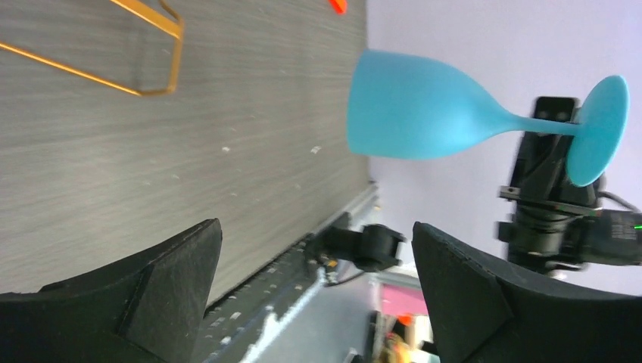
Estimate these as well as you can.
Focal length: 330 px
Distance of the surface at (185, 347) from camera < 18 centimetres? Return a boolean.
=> true
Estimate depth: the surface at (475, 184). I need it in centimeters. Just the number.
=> 81
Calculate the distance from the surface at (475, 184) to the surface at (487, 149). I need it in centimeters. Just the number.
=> 9
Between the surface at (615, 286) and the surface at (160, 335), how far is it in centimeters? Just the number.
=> 99
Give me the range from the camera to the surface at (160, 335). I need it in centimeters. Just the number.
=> 9
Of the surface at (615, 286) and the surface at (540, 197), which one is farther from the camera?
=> surface at (615, 286)
